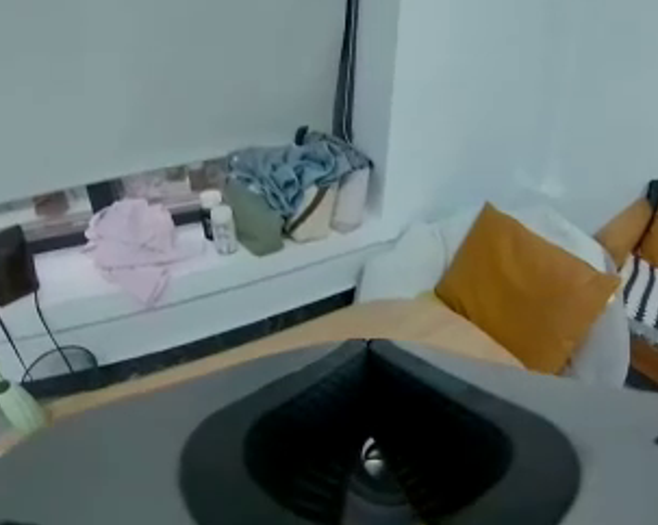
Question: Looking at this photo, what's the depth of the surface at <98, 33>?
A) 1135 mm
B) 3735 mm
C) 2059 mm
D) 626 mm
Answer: D)

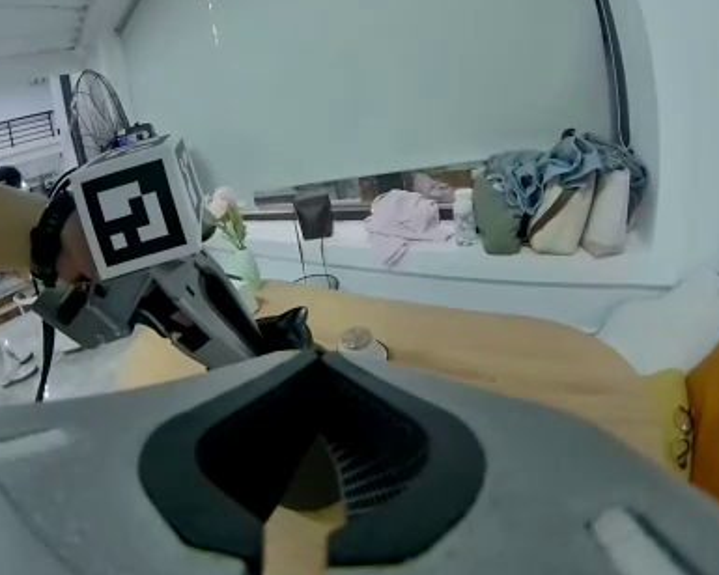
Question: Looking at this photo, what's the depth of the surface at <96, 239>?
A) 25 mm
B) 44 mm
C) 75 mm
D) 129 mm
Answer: D)

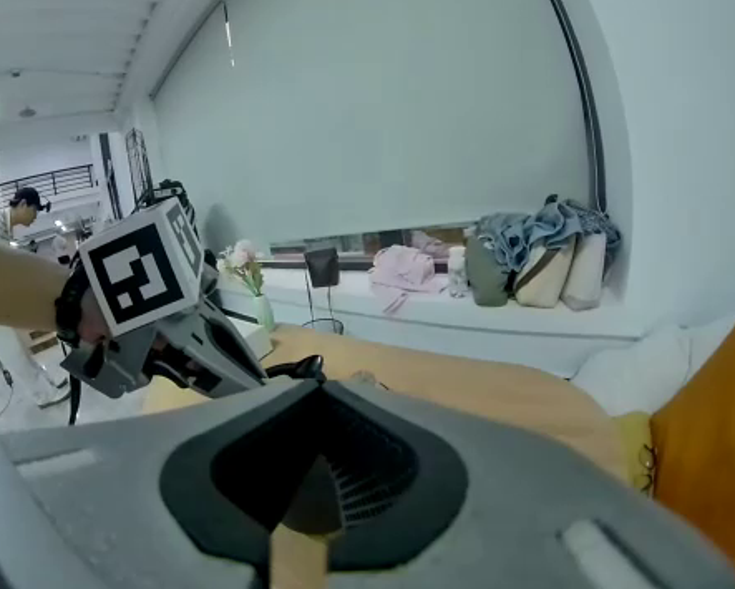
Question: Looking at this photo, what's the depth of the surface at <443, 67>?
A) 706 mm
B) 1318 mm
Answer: A)

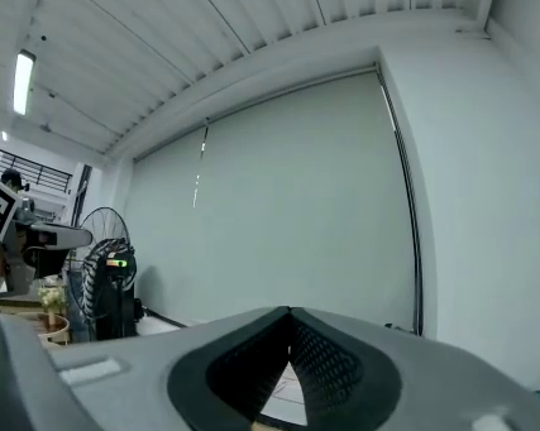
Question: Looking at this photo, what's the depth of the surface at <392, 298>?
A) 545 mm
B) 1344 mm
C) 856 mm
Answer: C)

